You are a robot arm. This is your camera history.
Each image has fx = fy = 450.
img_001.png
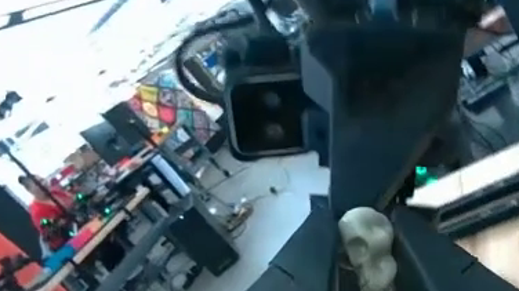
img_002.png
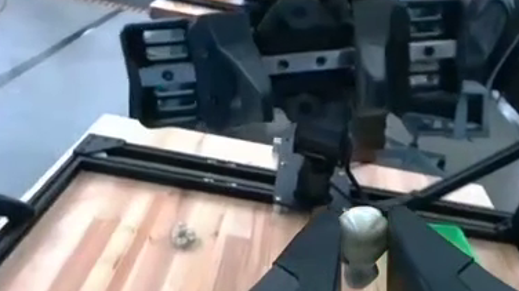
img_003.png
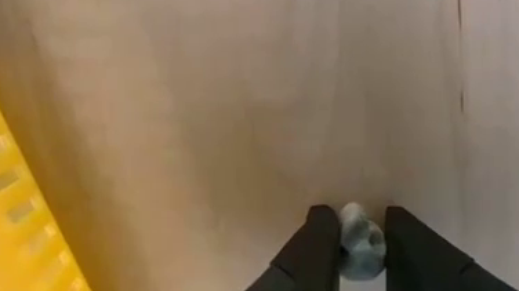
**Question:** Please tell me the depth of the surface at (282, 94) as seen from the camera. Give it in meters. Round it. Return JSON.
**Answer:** {"result_m": 0.1}

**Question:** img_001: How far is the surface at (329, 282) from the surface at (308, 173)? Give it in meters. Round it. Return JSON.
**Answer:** {"result_m": 4.1}

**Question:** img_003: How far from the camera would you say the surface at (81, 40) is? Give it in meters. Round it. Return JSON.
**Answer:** {"result_m": 0.1}

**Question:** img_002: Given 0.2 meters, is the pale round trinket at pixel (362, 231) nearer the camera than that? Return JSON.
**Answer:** {"result": true}

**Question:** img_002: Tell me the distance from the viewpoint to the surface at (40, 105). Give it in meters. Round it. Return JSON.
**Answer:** {"result_m": 2.6}

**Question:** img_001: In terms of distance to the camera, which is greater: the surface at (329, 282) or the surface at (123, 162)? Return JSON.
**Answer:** {"result": "surface at (123, 162)"}

